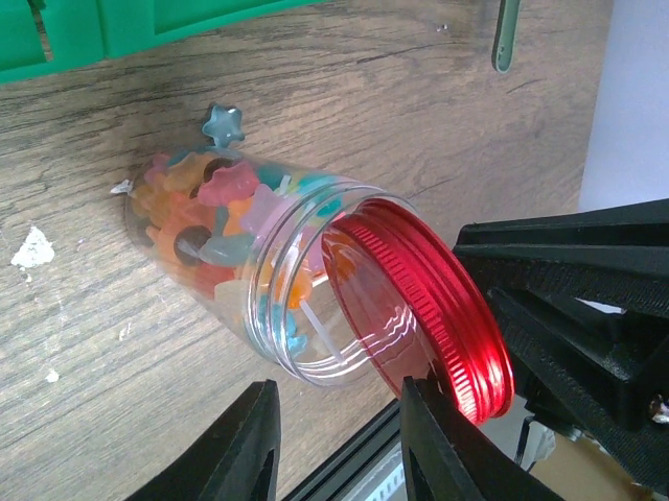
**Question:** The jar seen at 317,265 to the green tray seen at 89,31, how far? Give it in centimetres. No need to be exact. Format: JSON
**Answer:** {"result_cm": 10}

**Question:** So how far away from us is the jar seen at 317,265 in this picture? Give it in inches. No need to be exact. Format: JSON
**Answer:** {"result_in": 4}

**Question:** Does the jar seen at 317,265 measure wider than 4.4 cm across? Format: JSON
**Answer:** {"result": true}

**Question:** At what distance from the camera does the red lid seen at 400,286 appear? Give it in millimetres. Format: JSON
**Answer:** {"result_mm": 89}

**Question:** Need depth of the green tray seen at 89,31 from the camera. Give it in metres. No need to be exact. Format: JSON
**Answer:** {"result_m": 0.12}

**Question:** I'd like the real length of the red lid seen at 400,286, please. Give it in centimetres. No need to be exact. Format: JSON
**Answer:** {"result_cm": 6}

